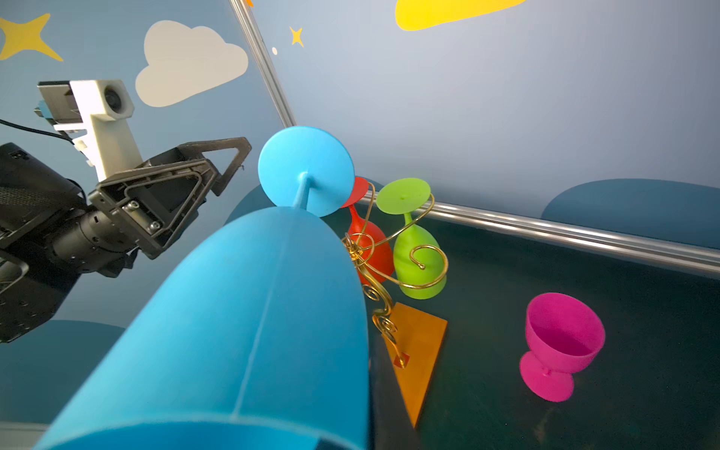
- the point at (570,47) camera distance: 404 mm
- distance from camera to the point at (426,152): 678 mm
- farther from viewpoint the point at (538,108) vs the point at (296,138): the point at (538,108)
